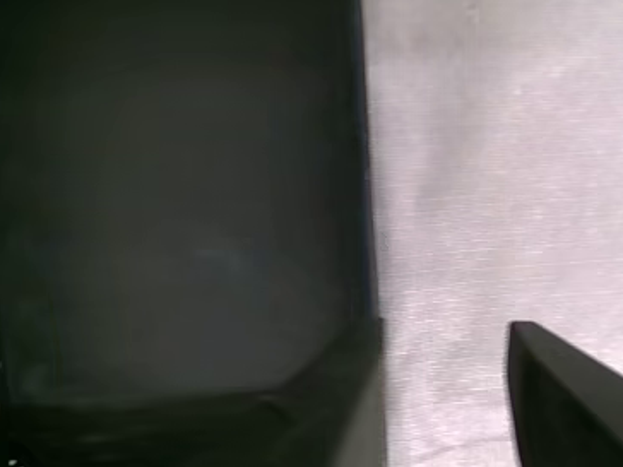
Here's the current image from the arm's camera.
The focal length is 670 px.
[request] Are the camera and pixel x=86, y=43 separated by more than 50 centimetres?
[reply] no
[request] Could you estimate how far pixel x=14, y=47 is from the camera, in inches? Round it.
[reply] It's about 9 inches away.
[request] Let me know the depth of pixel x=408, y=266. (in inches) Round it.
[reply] Looks like 9 inches.
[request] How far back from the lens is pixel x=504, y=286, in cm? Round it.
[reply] Around 23 centimetres.
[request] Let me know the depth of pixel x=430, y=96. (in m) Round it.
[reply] 0.22 metres or so.
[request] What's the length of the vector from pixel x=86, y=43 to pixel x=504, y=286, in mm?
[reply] It's about 163 millimetres.
